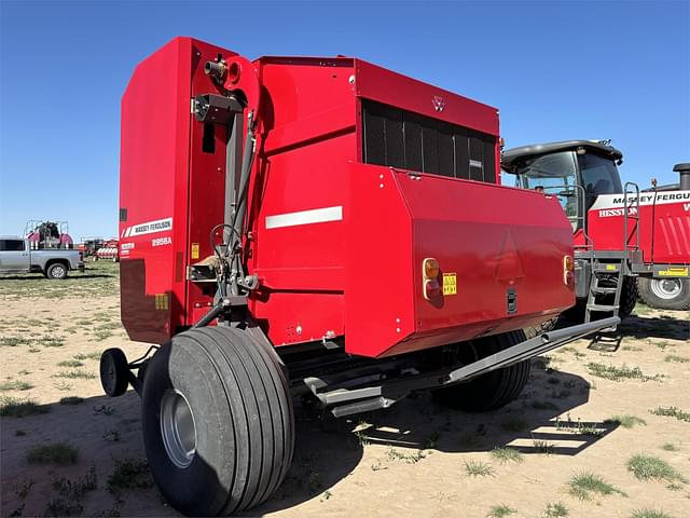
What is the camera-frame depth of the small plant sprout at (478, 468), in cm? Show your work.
Opposite edges: (464, 469), (492, 469)
Physical span across the line of sight ≈ 19.3 cm
Apparent span = 492 - 464 = 28 px
Focal length ≈ 550 px
Depth = focal length · physical span / apparent span = 550 · 19.3 / 28 = 379.1 cm
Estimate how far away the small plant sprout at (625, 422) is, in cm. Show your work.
Opposite edges: (603, 421), (646, 421)
Physical span across the line of sight ≈ 38.0 cm
Apparent span = 646 - 603 = 43 px
Depth = focal length · physical span / apparent span = 550 · 38.0 / 43 = 486.0 cm
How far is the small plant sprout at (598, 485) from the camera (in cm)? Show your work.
Opposite edges: (568, 483), (625, 494)
Physical span across the line of sight ≈ 38.1 cm
Apparent span = √((625 - 568)² + (494 - 483)²) = 58 px
Depth = focal length · physical span / apparent span = 550 · 38.1 / 58 = 361.3 cm
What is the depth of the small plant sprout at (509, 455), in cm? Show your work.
Opposite edges: (491, 454), (522, 455)
Physical span across the line of sight ≈ 23.3 cm
Apparent span = √((522 - 491)² + (455 - 454)²) = 31 px
Depth = focal length · physical span / apparent span = 550 · 23.3 / 31 = 413.4 cm
